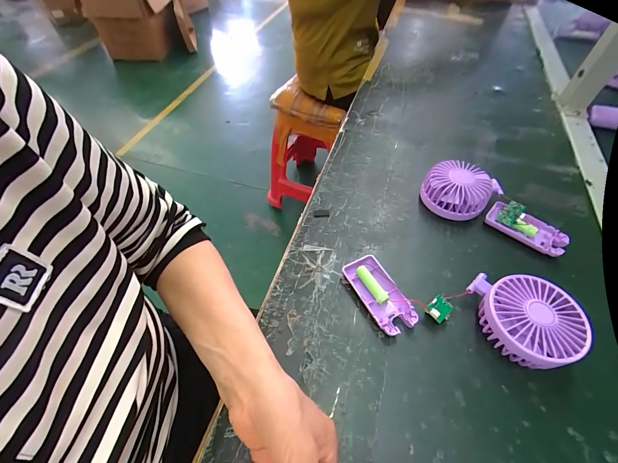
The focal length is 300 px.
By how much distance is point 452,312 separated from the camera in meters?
0.331

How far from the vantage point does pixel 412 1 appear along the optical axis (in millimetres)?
922

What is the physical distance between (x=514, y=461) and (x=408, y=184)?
34.4cm

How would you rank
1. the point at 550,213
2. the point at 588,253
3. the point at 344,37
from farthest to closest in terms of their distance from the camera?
the point at 344,37 > the point at 550,213 > the point at 588,253

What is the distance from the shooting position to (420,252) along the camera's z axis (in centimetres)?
38.2

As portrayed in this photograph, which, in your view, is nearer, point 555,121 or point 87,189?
point 87,189

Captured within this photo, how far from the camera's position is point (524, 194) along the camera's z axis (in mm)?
453

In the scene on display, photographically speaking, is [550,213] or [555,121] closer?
[550,213]

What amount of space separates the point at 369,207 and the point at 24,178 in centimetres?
36.2

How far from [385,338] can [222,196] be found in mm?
1335

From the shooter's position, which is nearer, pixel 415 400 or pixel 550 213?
pixel 415 400

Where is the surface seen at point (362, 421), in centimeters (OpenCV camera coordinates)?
(4.9, 17.4, 27.0)

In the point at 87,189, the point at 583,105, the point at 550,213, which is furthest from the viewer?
the point at 583,105

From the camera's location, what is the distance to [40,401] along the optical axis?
158 mm

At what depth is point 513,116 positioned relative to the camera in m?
0.590

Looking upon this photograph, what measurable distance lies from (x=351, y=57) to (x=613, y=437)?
91.3 cm

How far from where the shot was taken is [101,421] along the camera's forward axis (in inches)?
7.24

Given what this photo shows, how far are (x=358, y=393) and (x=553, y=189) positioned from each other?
1.418 feet

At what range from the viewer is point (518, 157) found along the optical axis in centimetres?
50.6

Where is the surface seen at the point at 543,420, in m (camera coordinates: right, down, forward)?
(0.215, 0.173, 0.270)

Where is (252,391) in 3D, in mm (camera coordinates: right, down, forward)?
(-41, 118, 218)

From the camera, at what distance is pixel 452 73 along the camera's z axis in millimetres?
676

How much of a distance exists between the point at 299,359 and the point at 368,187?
0.272 m
